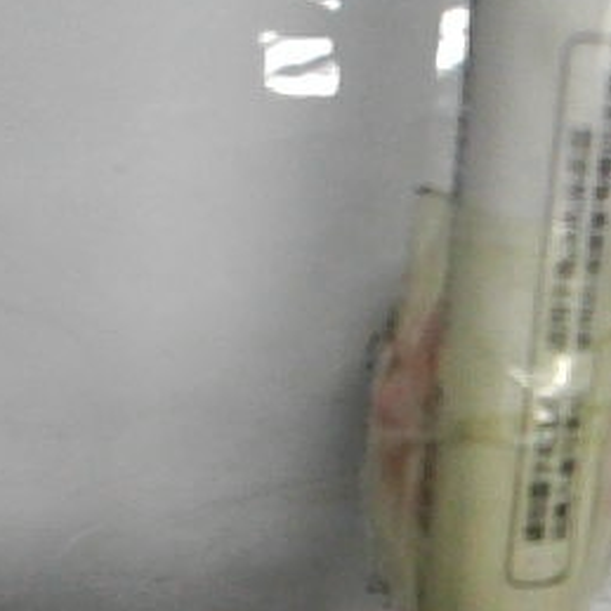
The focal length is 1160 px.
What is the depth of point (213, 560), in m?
0.15
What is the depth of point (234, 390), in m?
0.14
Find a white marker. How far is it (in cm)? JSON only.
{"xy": [536, 270], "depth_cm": 8.1}
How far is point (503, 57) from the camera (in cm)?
7.8
